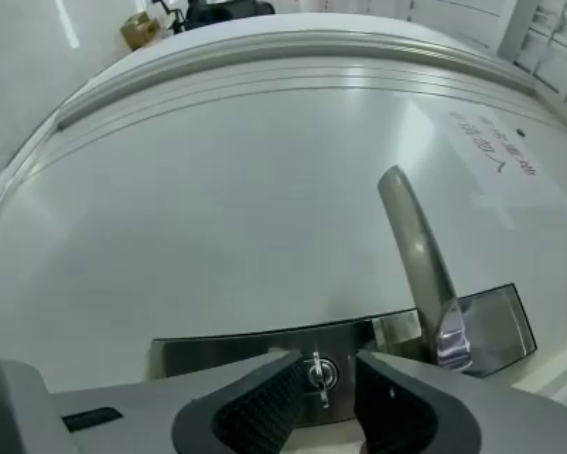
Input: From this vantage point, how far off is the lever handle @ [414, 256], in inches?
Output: 4.4 in
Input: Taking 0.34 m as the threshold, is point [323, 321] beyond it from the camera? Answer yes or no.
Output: No
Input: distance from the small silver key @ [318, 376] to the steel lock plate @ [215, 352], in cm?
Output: 7.6 cm
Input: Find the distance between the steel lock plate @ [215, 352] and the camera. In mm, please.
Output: 140 mm
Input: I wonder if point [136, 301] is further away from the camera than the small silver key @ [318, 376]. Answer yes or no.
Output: Yes
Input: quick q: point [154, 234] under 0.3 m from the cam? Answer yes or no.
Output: Yes
